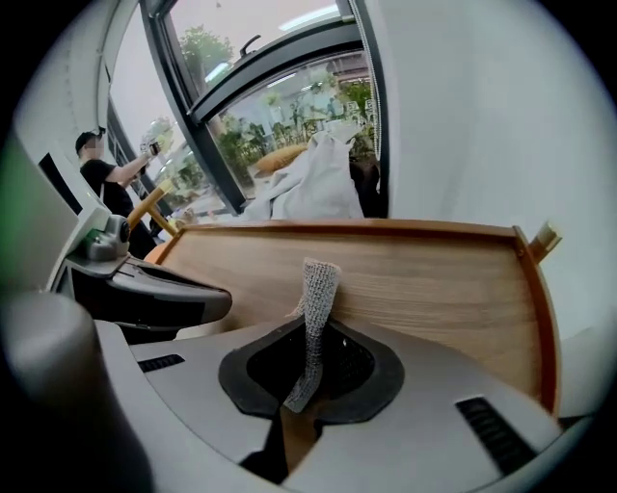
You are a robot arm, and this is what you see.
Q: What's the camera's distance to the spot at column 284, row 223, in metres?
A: Roughly 0.179 m from the viewpoint.
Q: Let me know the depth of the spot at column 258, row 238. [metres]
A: The camera is 0.195 m from the spot at column 258, row 238.
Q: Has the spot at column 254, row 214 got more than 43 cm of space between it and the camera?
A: yes
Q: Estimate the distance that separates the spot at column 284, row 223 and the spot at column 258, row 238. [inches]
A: About 1.9 in apart.
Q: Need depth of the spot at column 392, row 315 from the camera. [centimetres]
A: Somewhere near 9.4 cm.
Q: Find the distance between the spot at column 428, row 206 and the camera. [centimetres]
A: Somewhere near 25.3 cm.
